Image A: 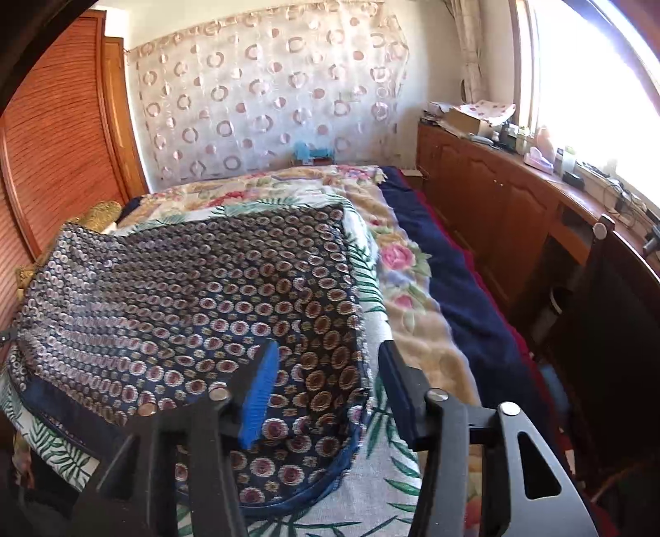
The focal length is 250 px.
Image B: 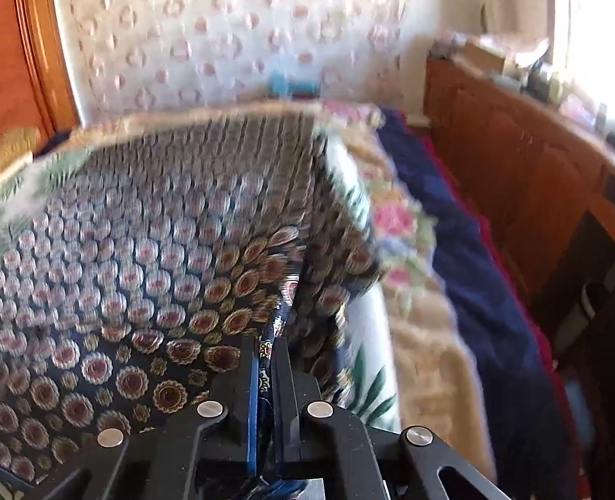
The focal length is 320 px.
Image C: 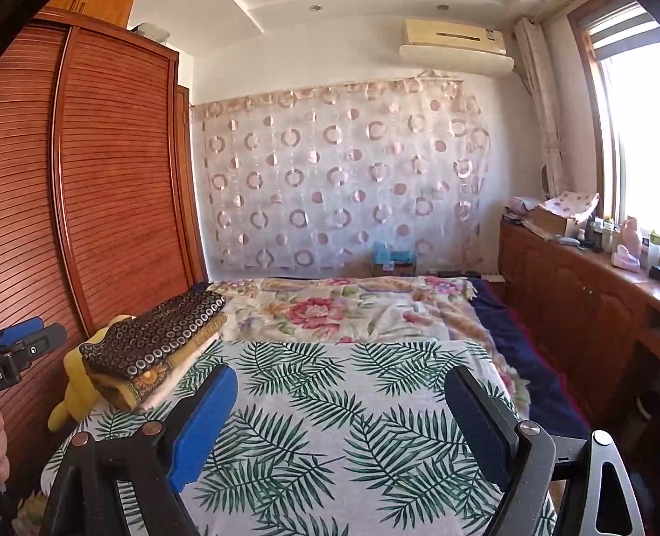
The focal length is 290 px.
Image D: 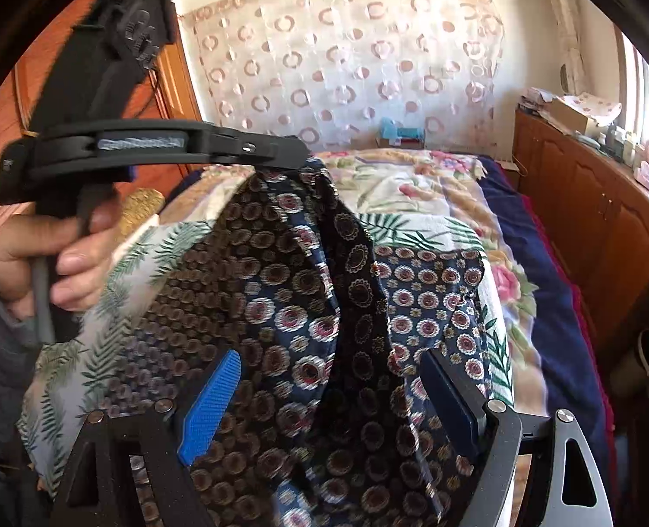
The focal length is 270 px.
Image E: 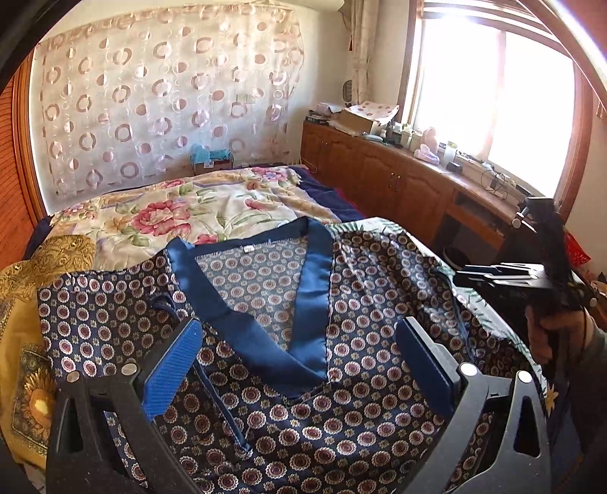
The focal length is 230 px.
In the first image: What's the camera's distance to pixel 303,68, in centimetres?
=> 137.3
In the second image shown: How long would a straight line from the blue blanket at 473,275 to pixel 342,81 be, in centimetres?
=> 163.0
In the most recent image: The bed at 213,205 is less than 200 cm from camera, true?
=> Yes.
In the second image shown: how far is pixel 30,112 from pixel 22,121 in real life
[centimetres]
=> 6.4
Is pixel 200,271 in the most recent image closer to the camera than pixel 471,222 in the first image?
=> Yes.
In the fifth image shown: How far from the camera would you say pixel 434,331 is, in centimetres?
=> 22.9
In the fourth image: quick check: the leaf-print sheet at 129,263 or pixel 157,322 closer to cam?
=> pixel 157,322
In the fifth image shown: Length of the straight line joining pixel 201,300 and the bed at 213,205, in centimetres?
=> 75.7
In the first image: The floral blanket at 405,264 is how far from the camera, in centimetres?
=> 69.1
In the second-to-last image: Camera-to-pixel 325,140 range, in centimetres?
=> 182.4
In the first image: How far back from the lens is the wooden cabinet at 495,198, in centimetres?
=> 104.2
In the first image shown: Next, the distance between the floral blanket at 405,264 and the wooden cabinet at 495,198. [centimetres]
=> 80.9
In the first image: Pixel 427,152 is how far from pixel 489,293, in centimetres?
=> 150.5
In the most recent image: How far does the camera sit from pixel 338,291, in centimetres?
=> 26.4
